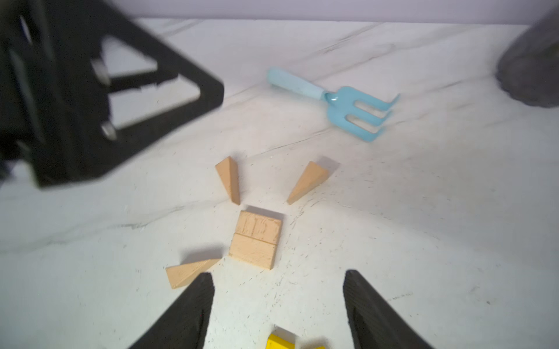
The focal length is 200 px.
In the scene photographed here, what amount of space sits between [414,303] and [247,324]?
7.77 inches

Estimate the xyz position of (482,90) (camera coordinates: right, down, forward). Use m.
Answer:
(0.292, -0.107, 0.277)

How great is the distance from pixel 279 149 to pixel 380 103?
166 millimetres

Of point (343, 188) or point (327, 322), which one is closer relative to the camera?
point (327, 322)

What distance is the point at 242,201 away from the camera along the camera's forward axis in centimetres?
30.4

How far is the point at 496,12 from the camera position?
0.304m

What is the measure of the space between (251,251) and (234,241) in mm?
29

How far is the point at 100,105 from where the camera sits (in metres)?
0.088

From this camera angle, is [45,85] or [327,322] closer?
[45,85]

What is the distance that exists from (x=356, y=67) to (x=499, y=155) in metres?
0.227

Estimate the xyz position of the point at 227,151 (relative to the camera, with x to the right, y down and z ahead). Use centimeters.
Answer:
(-8.4, -3.2, 34.0)

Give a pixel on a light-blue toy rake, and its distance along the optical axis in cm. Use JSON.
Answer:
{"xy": [341, 102], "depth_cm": 31.4}

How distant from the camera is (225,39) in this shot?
17.28 inches

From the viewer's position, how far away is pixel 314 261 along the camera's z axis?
25.5 centimetres

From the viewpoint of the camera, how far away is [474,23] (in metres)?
0.322

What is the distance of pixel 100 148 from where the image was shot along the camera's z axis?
9.3 centimetres

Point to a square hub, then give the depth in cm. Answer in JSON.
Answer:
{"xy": [256, 239], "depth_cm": 26.5}

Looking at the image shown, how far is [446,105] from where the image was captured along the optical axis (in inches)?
11.10

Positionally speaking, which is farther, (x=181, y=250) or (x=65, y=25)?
(x=181, y=250)
